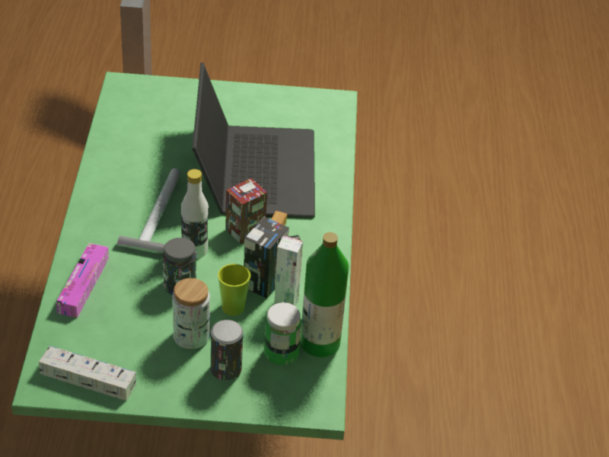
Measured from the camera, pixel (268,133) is 327 cm away.
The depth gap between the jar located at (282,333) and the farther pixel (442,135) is 198 cm.
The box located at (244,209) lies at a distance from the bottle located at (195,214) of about 13 cm.
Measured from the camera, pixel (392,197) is 436 cm away.
